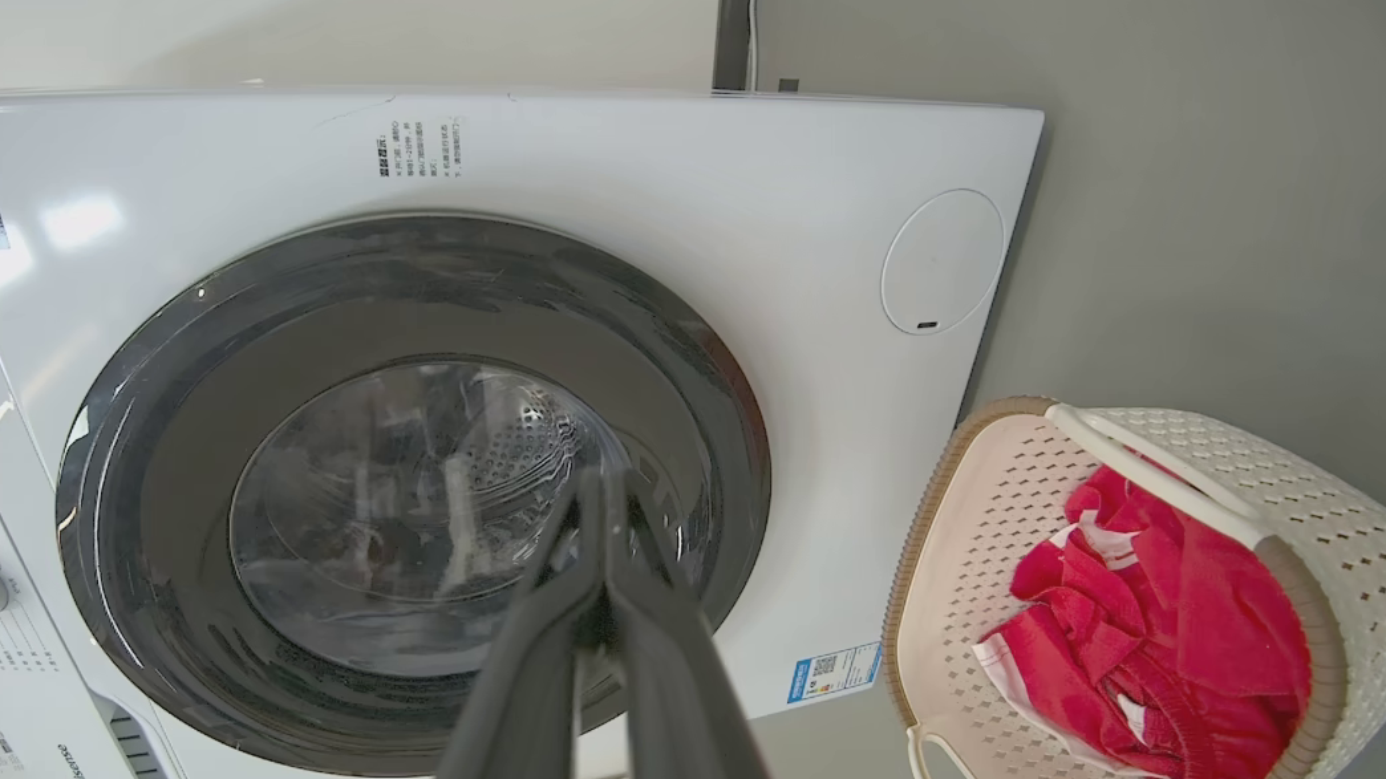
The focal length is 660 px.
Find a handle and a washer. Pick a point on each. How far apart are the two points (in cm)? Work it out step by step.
Handle: pixel (1095, 433), depth ≈ 32.2 cm
Washer: pixel (263, 327), depth ≈ 37.4 cm
Offset in the image plane ≈ 44.4 cm
Depth offset = 37.4 - 32.2 = 5.2 cm
Straight-line distance = √(offset in the image plane² + depth offset²) = √(44.4² + 5.2²) = 44.7 cm
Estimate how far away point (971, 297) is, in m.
0.524
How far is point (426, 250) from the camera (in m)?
0.385
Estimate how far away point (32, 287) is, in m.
0.384
